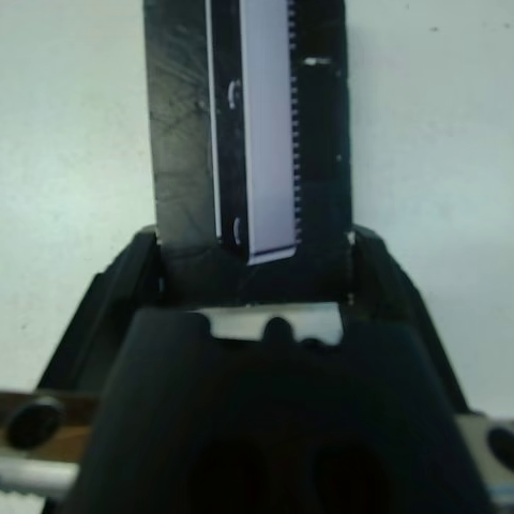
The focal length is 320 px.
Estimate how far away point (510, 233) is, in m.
0.14
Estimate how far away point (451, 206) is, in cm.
13.5
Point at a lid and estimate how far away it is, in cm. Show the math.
Pixel: (267, 118)
Edges: (153, 154), (349, 147)
Size in the image = √((349 − 153)² + (154 − 147)²) = 196 px
Physical size ≈ 6.1 cm
Distance from the camera = focal length × physical size / size in the image = 320 × 6.1 / 196 = 10.0 cm
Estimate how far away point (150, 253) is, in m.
0.09
